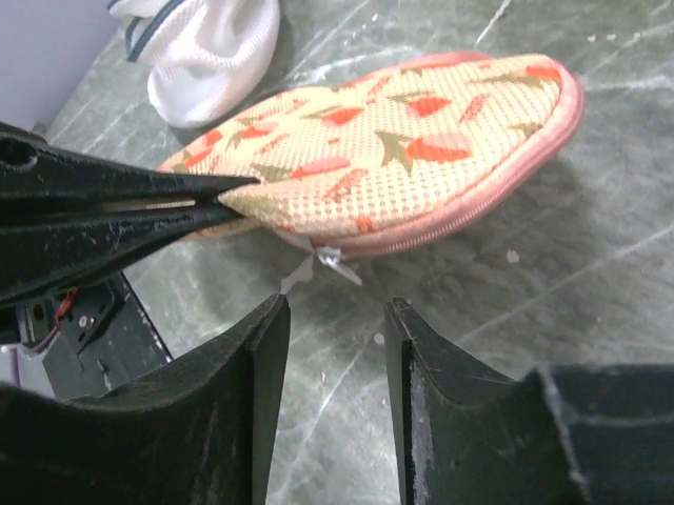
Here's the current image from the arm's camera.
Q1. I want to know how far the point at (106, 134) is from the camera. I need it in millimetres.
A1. The depth is 551 mm.

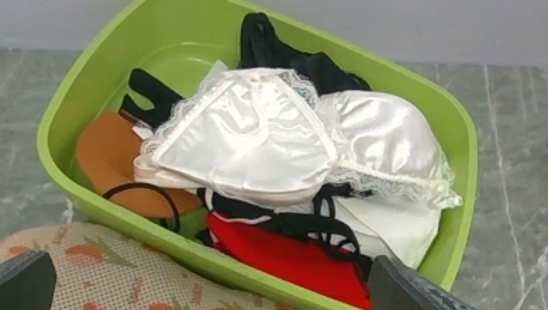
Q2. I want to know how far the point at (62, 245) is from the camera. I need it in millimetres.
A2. The depth is 457 mm.

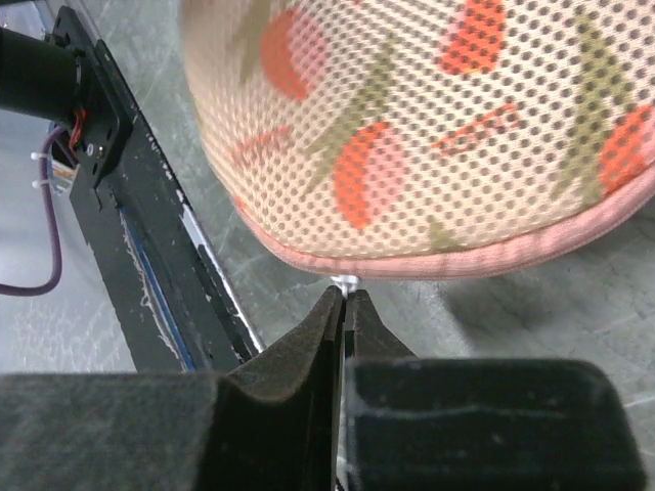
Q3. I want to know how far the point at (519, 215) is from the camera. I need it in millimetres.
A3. The depth is 107 mm.

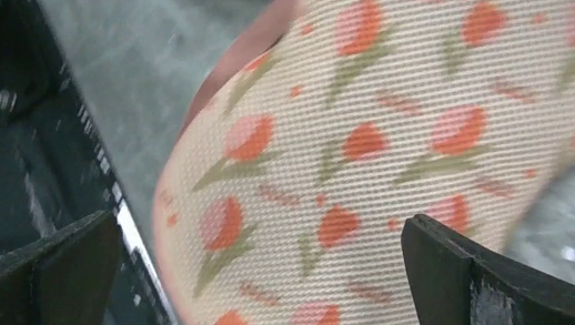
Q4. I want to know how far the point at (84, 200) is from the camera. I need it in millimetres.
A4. The depth is 338 mm.

